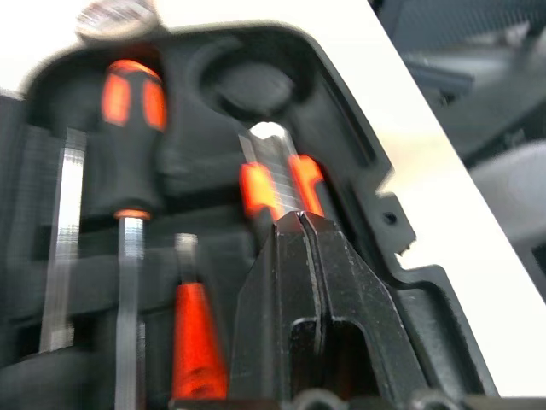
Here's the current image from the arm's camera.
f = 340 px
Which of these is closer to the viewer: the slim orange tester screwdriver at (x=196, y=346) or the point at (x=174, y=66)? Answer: slim orange tester screwdriver at (x=196, y=346)
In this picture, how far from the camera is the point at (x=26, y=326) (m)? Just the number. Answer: 0.103
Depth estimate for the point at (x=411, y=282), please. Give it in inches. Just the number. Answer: 4.1
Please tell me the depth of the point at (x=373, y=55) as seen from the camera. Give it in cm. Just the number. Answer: 19.2
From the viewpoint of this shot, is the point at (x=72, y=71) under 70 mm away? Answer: No
